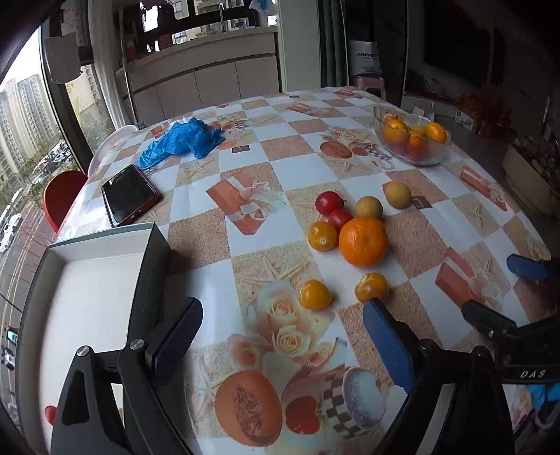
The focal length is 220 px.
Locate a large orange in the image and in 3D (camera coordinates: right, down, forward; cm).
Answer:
[364, 240], at (5.5, 0.1, 13.8)

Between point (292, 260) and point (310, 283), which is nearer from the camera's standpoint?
point (310, 283)

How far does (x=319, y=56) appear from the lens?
1063 millimetres

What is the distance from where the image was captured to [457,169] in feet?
0.795

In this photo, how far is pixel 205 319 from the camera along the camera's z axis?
0.463 ft

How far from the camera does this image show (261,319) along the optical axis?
140 mm

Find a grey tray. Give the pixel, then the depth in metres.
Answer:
[154,266], 0.149 metres

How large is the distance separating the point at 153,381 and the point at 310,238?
139 millimetres

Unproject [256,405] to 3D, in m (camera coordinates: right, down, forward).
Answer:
(-0.016, 0.101, 0.103)

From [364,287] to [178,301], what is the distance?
0.451 ft

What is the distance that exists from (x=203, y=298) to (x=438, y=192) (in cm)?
27.8

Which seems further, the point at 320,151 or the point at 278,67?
the point at 278,67

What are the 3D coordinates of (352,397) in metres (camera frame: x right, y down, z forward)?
(0.043, 0.097, 0.101)

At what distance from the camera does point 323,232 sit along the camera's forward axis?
16.1 cm

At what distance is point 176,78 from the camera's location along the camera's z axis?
102.2 centimetres

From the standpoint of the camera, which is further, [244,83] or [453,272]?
[244,83]

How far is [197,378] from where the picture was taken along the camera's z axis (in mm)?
113

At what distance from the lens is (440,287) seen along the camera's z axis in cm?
13.9

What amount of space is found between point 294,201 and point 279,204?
0.050 feet

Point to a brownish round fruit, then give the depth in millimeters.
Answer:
(368,207), 170 millimeters

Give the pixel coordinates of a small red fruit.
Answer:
(50, 415)
